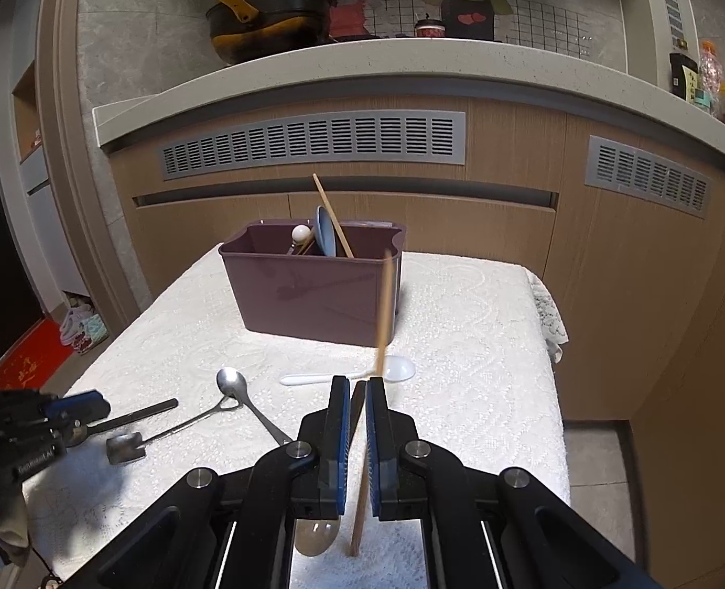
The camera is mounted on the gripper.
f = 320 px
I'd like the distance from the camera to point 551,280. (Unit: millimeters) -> 478
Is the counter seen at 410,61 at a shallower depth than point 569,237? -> yes
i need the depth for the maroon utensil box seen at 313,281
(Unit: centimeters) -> 30.2
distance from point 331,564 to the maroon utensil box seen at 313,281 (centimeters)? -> 24.1
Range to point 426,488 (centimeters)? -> 6.6
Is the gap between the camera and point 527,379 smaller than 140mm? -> no
